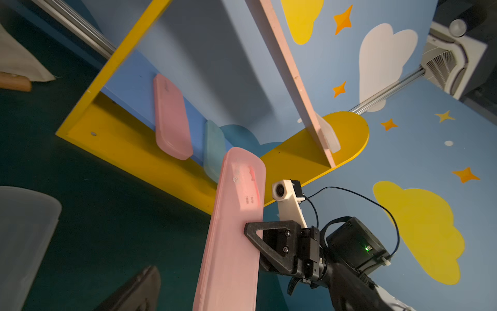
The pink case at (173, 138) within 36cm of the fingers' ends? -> Yes
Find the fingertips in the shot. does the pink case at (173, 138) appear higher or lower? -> Higher
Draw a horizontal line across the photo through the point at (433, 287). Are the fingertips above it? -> Yes
